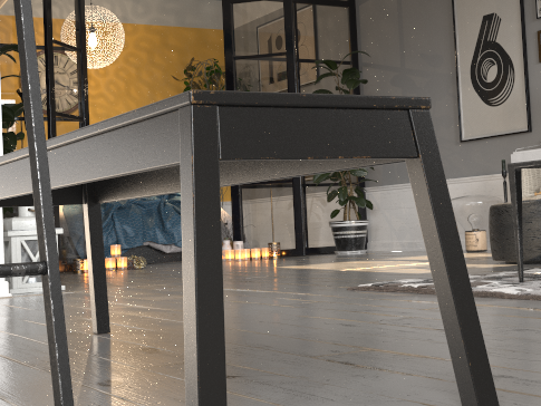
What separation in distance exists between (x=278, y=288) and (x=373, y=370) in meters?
2.55

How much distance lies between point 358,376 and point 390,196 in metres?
7.22

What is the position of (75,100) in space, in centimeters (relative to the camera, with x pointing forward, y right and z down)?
(785, -153, -81)

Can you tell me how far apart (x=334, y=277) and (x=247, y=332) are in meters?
2.49

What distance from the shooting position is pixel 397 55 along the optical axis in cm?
878

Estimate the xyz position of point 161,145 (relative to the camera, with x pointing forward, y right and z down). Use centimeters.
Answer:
(135, -15, -8)

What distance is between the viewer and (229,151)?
1.28 m

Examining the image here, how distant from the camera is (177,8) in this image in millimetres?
11380

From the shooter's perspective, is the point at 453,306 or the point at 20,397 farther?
the point at 20,397

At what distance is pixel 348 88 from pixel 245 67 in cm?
115

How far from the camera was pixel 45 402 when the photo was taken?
1.71 m

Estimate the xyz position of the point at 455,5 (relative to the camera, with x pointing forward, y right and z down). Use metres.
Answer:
(8.01, 1.52, -1.63)

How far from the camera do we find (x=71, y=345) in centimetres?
258

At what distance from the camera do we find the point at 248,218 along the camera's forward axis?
28.3 ft

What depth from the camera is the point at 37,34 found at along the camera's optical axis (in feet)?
25.9

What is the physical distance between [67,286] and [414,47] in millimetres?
4181

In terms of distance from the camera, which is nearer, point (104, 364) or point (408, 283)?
point (104, 364)

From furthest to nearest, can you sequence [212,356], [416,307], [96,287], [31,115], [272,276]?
[272,276], [416,307], [96,287], [212,356], [31,115]

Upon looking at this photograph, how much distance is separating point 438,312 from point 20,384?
1356 millimetres

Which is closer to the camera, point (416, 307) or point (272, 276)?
point (416, 307)

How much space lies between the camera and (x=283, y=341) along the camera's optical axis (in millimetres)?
2383

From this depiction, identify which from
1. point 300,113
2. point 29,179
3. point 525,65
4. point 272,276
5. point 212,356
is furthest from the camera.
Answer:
point 525,65

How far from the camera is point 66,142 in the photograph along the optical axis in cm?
172
